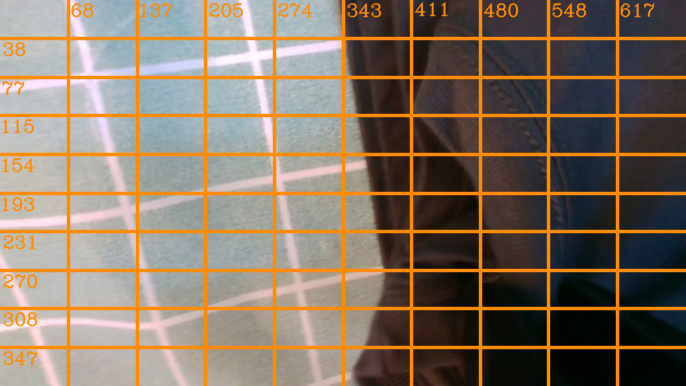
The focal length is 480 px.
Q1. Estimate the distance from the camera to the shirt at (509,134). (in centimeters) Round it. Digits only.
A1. 11

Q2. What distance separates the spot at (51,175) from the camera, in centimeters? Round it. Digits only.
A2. 15

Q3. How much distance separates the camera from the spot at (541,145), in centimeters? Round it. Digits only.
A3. 10

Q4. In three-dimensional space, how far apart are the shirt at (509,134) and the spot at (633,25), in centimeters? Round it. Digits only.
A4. 6

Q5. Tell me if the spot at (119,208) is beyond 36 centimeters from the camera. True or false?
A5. False

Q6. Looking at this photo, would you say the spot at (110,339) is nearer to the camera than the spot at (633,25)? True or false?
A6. False

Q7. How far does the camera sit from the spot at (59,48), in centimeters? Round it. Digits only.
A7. 14

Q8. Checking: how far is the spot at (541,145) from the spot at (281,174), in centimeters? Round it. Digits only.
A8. 8

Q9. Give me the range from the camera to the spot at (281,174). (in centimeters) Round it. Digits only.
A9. 16

